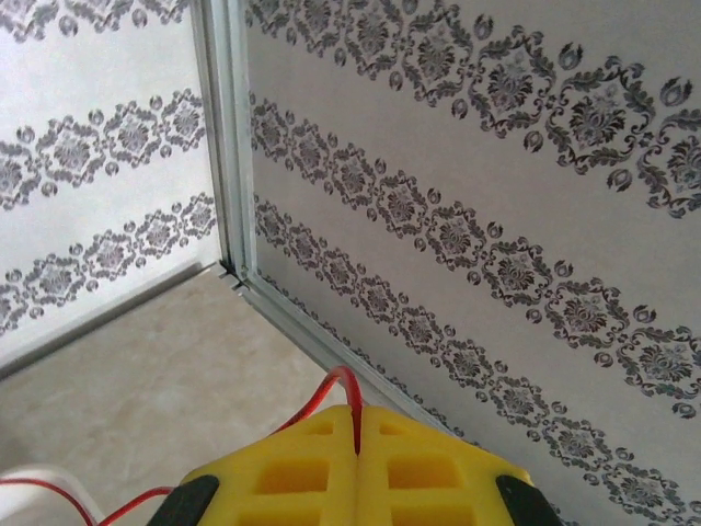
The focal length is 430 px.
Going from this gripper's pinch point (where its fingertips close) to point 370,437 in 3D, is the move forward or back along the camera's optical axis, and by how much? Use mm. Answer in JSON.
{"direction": "back", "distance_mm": 18}

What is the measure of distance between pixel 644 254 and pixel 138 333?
50.4cm

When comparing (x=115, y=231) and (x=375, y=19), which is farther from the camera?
(x=115, y=231)

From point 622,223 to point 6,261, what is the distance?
0.525 metres

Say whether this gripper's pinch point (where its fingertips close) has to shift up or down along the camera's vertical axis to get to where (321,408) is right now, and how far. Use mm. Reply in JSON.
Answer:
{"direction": "down", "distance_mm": 117}

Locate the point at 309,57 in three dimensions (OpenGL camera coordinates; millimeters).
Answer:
(-37, 189, -386)

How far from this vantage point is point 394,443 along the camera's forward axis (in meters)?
0.073

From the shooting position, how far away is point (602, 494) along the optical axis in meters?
0.398

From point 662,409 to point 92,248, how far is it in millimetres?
555

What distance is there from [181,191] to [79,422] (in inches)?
10.71

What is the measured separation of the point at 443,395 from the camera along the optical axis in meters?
0.490

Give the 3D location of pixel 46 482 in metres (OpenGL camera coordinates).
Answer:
(-0.240, -0.169, -0.336)

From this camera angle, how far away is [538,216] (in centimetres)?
31.3

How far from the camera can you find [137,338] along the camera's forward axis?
502mm

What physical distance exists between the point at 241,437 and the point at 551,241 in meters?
0.341

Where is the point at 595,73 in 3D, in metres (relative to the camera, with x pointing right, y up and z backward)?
(0.141, 0.112, -0.247)

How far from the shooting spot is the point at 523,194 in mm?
312

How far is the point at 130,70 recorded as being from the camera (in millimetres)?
401

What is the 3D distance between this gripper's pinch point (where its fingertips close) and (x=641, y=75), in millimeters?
254

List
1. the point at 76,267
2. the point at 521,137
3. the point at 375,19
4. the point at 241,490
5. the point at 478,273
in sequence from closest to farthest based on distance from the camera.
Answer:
the point at 241,490 < the point at 521,137 < the point at 375,19 < the point at 478,273 < the point at 76,267

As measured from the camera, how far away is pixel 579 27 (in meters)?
0.241

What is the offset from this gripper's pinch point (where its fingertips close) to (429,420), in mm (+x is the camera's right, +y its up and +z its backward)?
(95, -149, -426)

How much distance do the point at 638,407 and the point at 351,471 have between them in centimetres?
35.6

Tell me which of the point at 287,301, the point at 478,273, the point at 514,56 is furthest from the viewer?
the point at 287,301

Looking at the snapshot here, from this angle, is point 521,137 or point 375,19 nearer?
point 521,137

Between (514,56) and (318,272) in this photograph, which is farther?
(318,272)

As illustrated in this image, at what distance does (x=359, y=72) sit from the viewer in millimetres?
357
